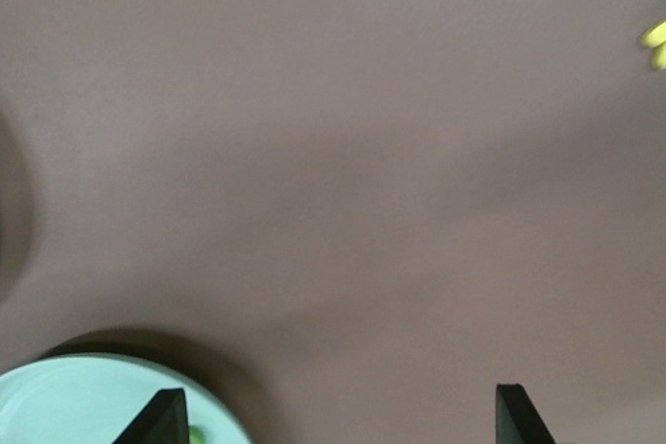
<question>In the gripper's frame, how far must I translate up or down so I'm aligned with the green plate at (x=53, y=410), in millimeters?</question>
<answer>down by 91 mm</answer>
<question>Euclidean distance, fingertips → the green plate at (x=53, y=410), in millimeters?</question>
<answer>266 mm</answer>
